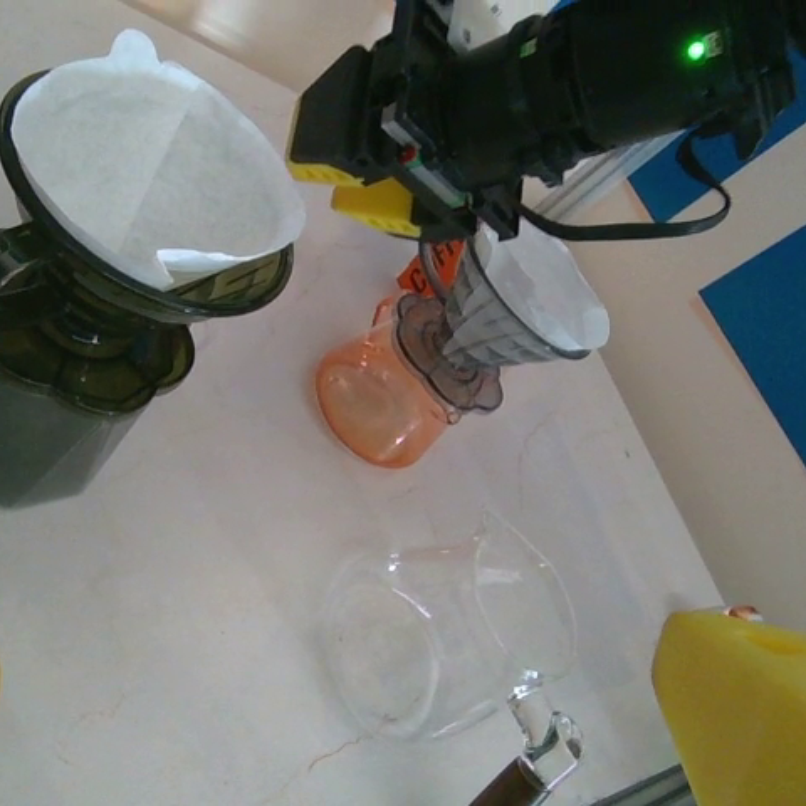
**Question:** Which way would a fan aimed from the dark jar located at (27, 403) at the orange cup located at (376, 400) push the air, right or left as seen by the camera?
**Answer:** Right

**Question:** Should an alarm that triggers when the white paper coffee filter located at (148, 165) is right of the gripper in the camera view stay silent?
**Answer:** Yes

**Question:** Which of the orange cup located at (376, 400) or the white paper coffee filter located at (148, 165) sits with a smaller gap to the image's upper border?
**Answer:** The white paper coffee filter

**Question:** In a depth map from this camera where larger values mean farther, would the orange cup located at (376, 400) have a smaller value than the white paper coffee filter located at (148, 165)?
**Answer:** No

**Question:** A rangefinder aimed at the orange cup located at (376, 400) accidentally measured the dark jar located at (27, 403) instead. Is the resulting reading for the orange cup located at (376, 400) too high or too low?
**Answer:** Too low

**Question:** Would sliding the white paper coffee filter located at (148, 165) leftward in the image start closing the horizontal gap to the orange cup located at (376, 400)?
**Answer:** No

